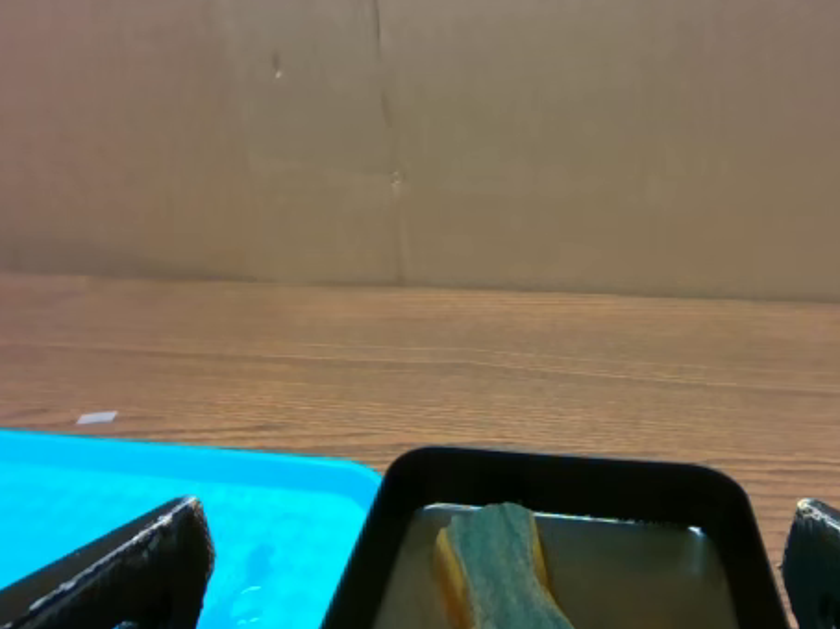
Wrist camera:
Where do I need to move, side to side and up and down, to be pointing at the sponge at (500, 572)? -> 2 mm to the right / 150 mm down
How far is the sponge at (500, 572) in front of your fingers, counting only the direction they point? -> around 126 mm
